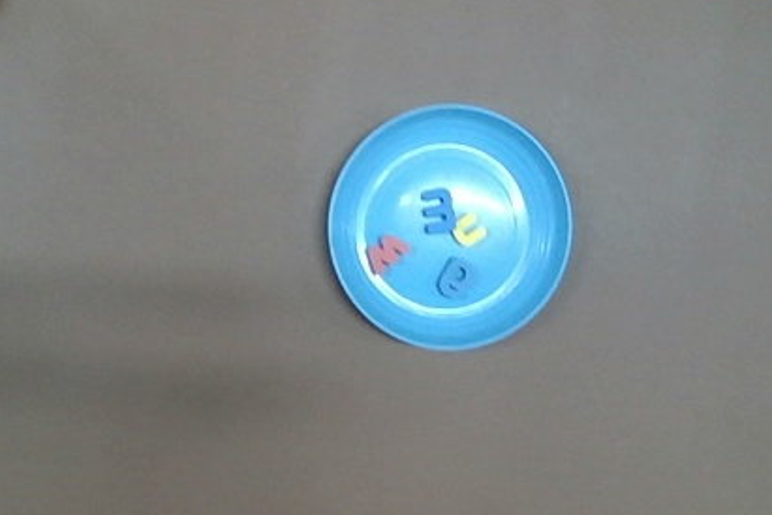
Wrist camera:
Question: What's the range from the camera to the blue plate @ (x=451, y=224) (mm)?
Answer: Seen from the camera, the blue plate @ (x=451, y=224) lies at a depth of 605 millimetres.

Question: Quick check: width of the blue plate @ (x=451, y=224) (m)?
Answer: The physical width of the blue plate @ (x=451, y=224) comes out to 0.20 metres.

